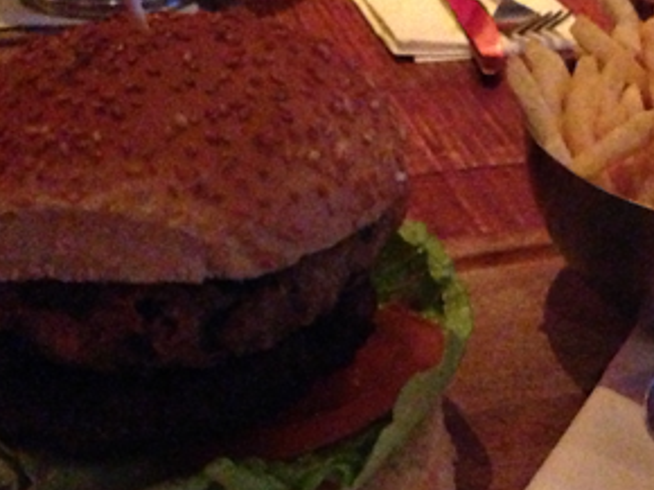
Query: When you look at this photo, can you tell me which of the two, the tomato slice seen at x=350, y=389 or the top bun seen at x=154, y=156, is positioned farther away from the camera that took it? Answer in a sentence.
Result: Seen from the camera, of the tomato slice seen at x=350, y=389 and the top bun seen at x=154, y=156 the further one is the tomato slice.
